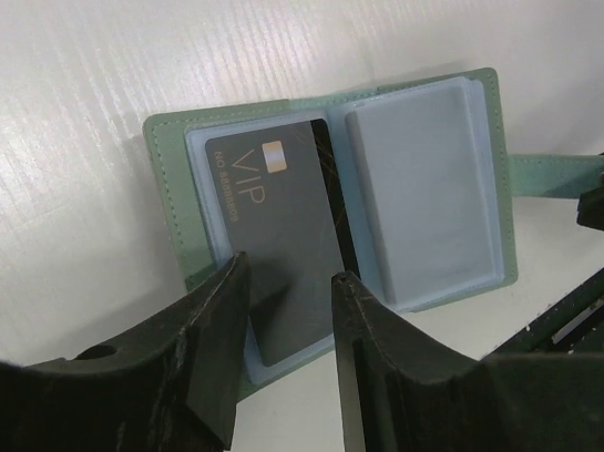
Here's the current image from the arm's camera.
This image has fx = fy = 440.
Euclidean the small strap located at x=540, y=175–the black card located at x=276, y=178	127mm.
